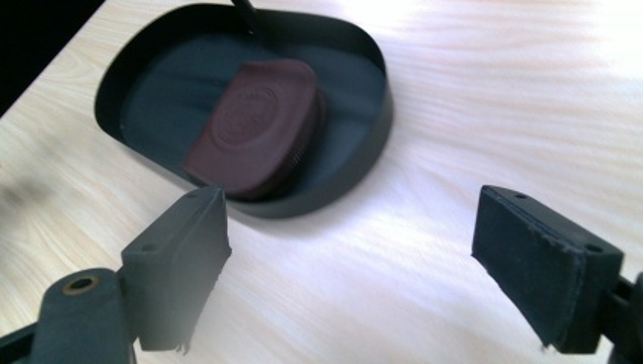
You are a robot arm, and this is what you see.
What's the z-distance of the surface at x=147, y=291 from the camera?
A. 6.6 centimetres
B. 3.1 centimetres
A.

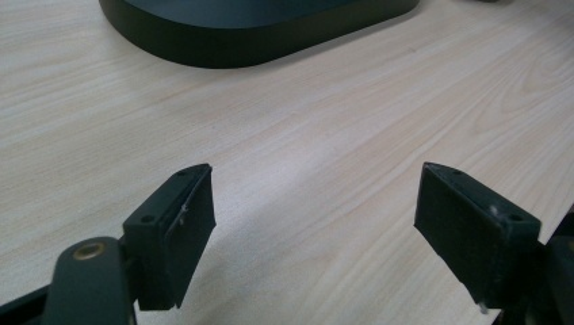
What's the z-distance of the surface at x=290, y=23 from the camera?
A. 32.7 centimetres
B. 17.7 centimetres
B.

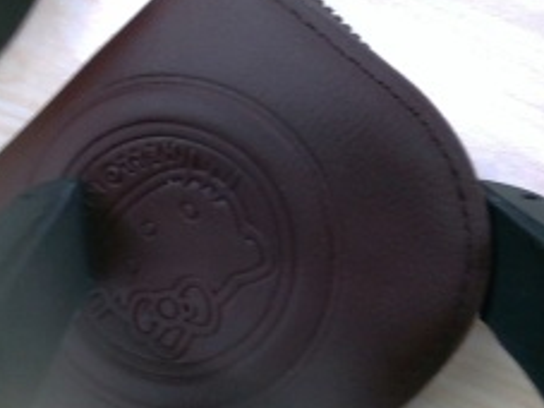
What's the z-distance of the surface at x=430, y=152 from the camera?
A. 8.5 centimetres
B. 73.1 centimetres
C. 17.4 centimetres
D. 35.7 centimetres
A.

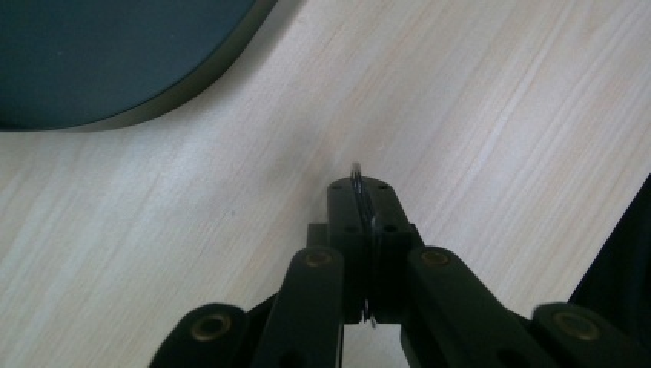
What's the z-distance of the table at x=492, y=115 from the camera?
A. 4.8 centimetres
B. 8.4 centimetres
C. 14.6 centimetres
C.

